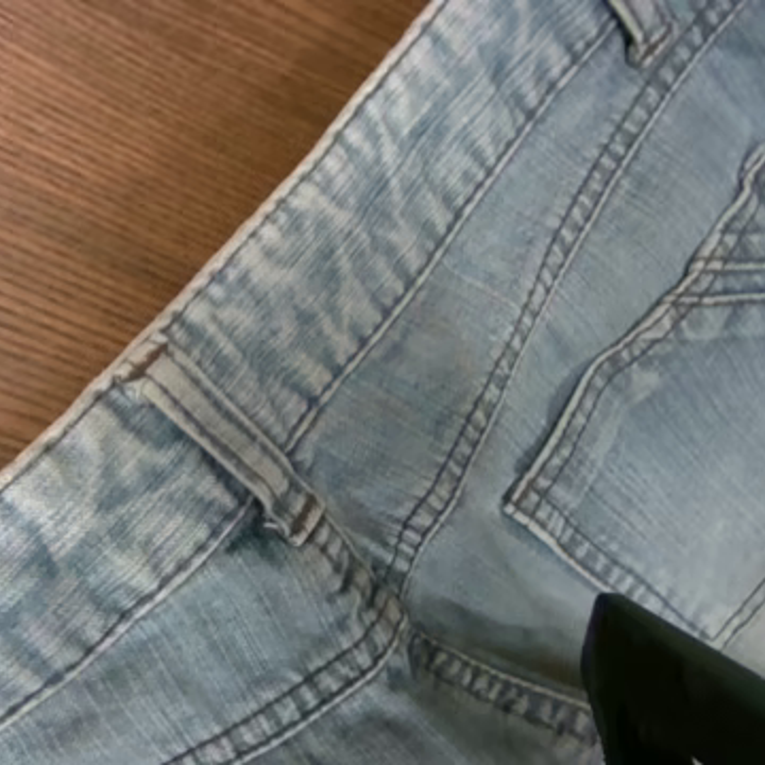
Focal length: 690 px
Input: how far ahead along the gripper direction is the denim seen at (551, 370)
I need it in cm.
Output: About 10.7 cm
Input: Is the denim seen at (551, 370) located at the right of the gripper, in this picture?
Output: Yes
